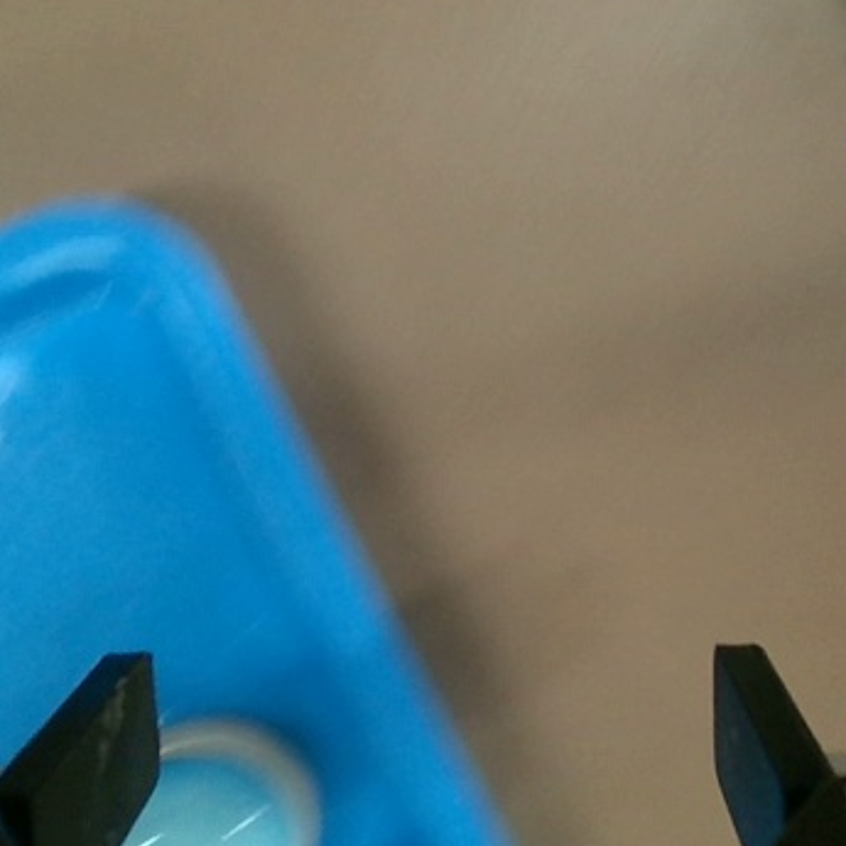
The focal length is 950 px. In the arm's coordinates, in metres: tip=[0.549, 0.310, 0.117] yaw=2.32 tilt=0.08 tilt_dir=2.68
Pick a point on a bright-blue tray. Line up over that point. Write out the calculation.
Bright-blue tray: pixel (20, 462)
Spot straight below the gripper: (429, 483)
Gap right in the picture ~ -0.116 m
Gap up in the picture ~ 0.012 m
Picture right, in the arm's axes = (cos(yaw), sin(yaw)) = (cos(2.32), sin(2.32)) = (-0.681, 0.732)
Picture up, in the arm's axes = (-sin(yaw), cos(yaw)) = (-0.732, -0.681)
Move = gap right * picture right + gap up * picture up = -0.116 * (-0.681, 0.732) + 0.012 * (-0.732, -0.681) = (0.070, -0.093) m
Goal = tip + move = (0.549, 0.310) + (0.070, -0.093) = (0.619, 0.217) m
Distance to move = sqrt(0.070**2 + (-0.093)**2) = 0.116 m
Already lined up (within 0.02 m)? 0.116 >= 0.02, so no
